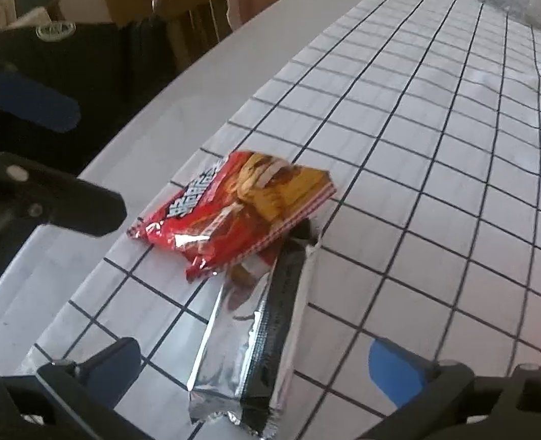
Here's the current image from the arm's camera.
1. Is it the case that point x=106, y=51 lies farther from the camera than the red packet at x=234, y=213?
Yes.
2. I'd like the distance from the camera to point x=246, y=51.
397 mm.
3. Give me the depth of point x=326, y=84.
341 mm.
